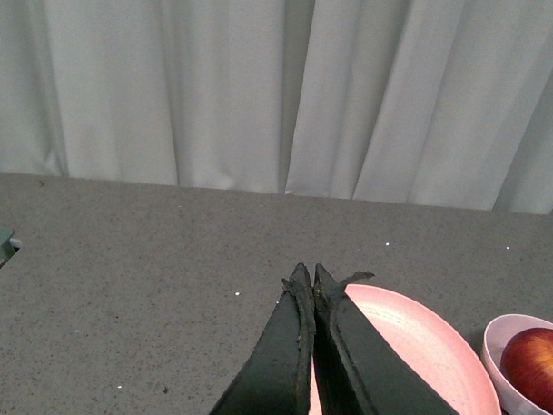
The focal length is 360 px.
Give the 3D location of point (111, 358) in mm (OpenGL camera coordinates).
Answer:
(-172, -157, -371)

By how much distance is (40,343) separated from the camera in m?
0.377

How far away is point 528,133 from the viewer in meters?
0.629

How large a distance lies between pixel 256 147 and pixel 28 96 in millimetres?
384

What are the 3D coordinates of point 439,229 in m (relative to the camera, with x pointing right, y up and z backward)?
(0.280, -0.037, -0.623)

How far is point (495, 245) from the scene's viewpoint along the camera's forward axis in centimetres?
59.7

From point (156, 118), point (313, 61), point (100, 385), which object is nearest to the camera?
point (100, 385)

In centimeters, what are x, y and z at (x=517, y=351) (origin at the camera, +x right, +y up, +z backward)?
(23.4, -14.1, -35.2)

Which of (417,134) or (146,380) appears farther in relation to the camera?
(417,134)

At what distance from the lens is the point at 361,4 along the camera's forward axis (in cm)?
50.3

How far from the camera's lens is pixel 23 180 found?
0.636 meters

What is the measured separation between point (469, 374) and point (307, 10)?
1.645ft

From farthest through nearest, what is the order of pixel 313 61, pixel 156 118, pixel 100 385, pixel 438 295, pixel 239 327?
pixel 156 118 → pixel 313 61 → pixel 438 295 → pixel 239 327 → pixel 100 385

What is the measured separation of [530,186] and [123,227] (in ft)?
2.359

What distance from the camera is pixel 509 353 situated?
0.359m

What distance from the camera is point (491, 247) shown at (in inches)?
23.30

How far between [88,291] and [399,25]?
556 millimetres

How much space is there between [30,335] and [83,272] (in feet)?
0.329

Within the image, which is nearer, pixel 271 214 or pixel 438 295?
pixel 438 295

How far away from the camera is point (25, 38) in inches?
21.43

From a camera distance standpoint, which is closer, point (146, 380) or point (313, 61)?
point (146, 380)

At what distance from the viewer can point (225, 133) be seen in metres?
0.610

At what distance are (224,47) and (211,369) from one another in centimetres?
43.4
